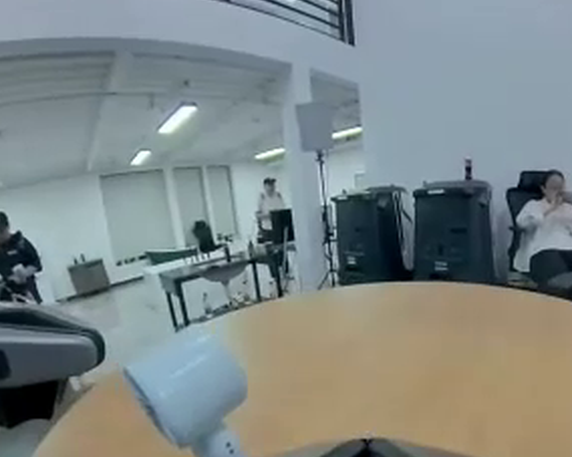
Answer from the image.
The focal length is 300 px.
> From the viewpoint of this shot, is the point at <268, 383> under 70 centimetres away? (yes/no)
yes
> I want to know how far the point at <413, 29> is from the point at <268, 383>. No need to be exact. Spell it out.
three hundred twenty-four centimetres
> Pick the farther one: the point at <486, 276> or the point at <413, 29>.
the point at <413, 29>
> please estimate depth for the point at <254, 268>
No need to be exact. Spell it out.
two hundred ninety-eight centimetres
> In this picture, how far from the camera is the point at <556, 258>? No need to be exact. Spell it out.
one hundred thirty-three centimetres
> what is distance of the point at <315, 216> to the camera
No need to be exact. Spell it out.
two hundred eighty-four centimetres
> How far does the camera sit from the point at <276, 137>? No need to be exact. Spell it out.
five hundred twenty-nine centimetres
